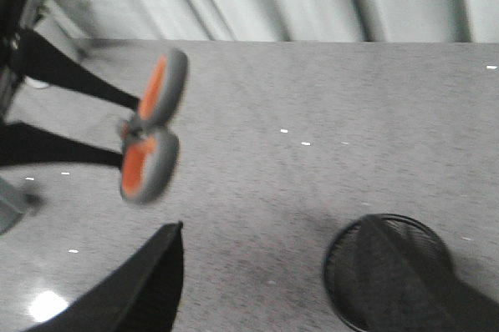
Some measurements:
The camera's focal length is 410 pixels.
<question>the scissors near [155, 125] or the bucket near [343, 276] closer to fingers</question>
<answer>scissors</answer>
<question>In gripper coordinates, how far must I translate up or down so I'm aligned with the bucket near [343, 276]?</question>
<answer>down by 0.135 m</answer>
